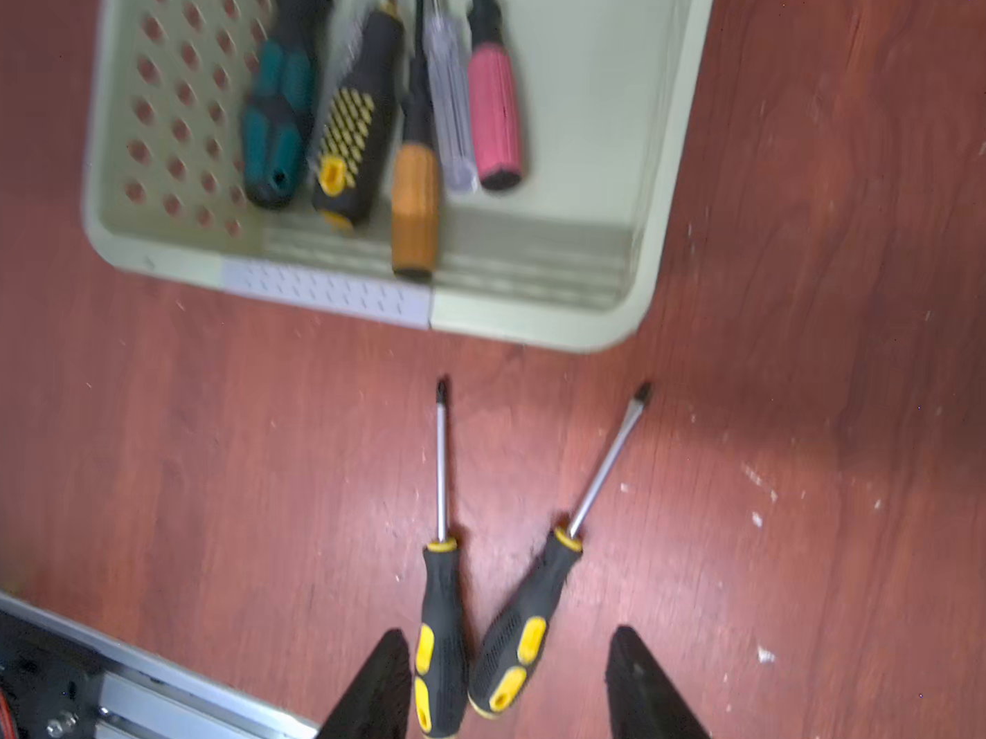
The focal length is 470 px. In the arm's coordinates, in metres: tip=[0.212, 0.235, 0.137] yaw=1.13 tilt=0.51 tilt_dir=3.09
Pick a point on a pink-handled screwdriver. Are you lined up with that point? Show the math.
Pink-handled screwdriver: pixel (496, 124)
Spot straight below the gripper: (577, 513)
Offset right in the image ≈ -0.034 m
Offset up in the image ≈ 0.162 m
Image right, in the arm's axes = (cos(yaw), sin(yaw)) = (cos(1.13), sin(1.13)) = (0.427, 0.904)
Image up, in the arm's axes = (-sin(yaw), cos(yaw)) = (-0.904, 0.427)
Move = offset right × image right + offset up × image up = -0.034 × (0.427, 0.904) + 0.162 × (-0.904, 0.427) = (-0.161, 0.038) m
Target = tip + move = (0.212, 0.235) + (-0.161, 0.038) = (0.051, 0.273) m
Distance to move = √((-0.161)² + 0.038²) = 0.165 m
Lined up (within 0.02 m)? 0.165 ≥ 0.02, so no
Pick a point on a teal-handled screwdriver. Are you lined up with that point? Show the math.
Teal-handled screwdriver: pixel (279, 106)
Spot straight below the gripper: (577, 513)
Offset right in the image ≈ -0.138 m
Offset up in the image ≈ 0.178 m
Image right, in the arm's axes = (cos(yaw), sin(yaw)) = (cos(1.13), sin(1.13)) = (0.427, 0.904)
Image up, in the arm's axes = (-sin(yaw), cos(yaw)) = (-0.904, 0.427)
Move = offset right × image right + offset up × image up = -0.138 × (0.427, 0.904) + 0.178 × (-0.904, 0.427) = (-0.220, -0.049) m
Target = tip + move = (0.212, 0.235) + (-0.220, -0.049) = (-0.008, 0.186) m
Distance to move = √((-0.220)² + (-0.049)²) = 0.225 m
Lined up (within 0.02 m)? 0.225 ≥ 0.02, so no
